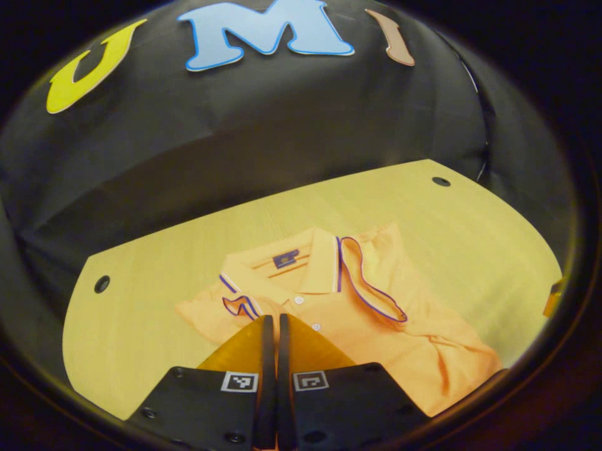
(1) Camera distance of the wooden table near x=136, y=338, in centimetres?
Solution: 18.1 centimetres
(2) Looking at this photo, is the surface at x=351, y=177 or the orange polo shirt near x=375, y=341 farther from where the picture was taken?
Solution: The surface at x=351, y=177
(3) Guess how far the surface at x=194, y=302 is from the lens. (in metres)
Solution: 0.223 metres
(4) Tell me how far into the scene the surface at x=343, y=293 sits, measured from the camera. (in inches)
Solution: 9.4 inches
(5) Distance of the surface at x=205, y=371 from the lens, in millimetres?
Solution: 55 millimetres
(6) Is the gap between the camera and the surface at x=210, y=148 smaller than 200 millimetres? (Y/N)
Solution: N
